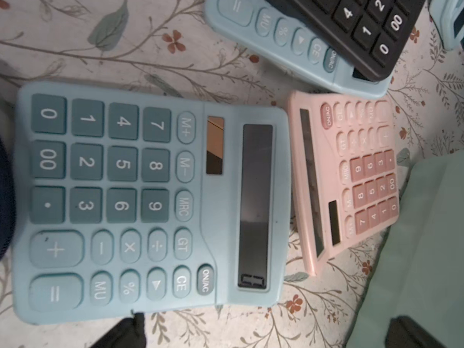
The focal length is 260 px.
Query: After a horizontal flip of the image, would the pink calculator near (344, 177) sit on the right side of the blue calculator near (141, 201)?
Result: no
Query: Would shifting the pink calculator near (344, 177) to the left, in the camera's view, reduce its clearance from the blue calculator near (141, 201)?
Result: yes
